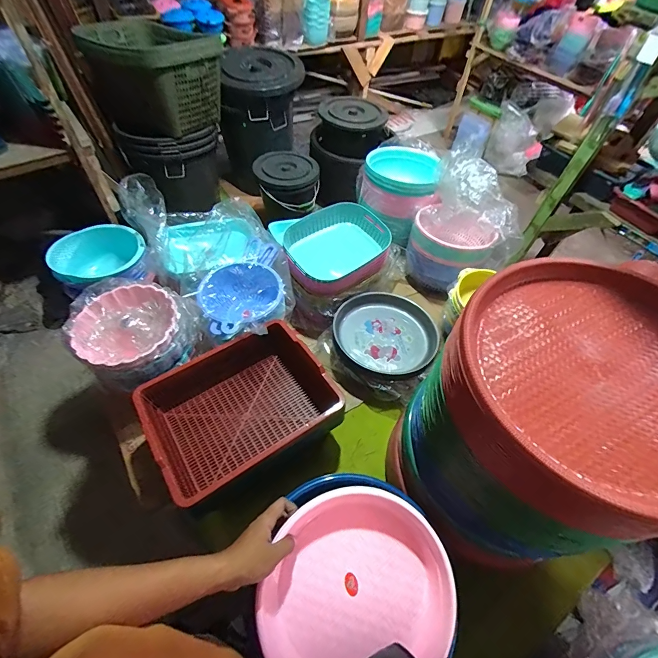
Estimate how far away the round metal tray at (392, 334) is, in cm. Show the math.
Endpoints: (332, 336), (440, 336)
Real size ≈ 31.3 cm
Size in pixels = 440 - 332 = 108 px
Focal length ≈ 370 px
Distance from the camera = focal length · real size / size in pixels = 370 · 31.3 / 108 = 107.2 cm
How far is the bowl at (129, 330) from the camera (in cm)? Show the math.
Endpoints: (67, 322), (177, 322)
Real size ≈ 26.1 cm
Size in pixels = 177 - 67 = 110 px
Distance from the camera = focal length · real size / size in pixels = 370 · 26.1 / 110 = 87.8 cm
